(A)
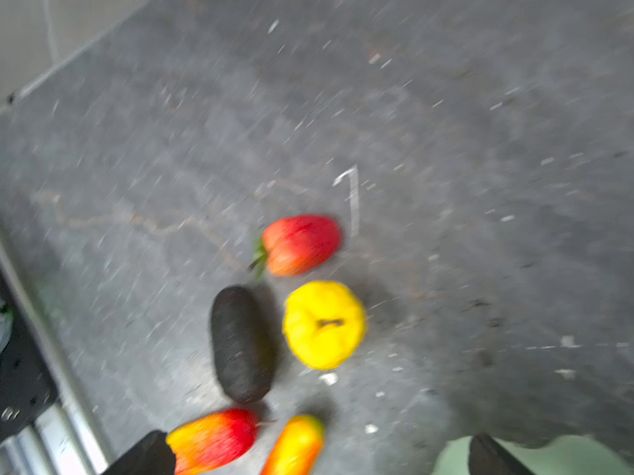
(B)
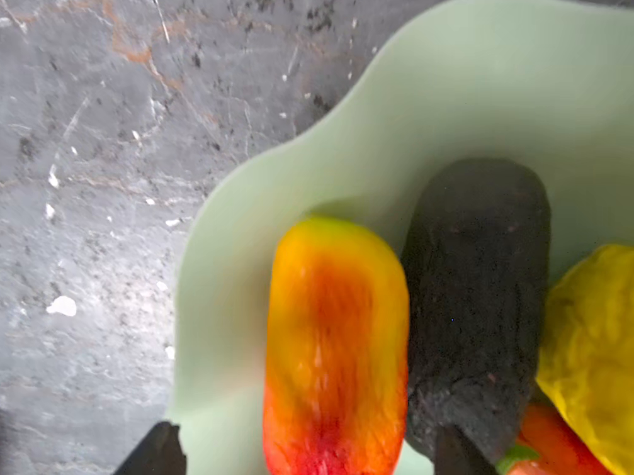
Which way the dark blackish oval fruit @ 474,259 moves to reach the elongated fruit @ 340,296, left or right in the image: left.
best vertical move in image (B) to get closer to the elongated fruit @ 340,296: up
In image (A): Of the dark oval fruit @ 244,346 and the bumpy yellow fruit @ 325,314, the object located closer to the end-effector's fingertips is the bumpy yellow fruit.
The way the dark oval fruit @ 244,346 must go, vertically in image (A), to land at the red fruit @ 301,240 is up.
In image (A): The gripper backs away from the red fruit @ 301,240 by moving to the right.
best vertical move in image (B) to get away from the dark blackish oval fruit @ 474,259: down
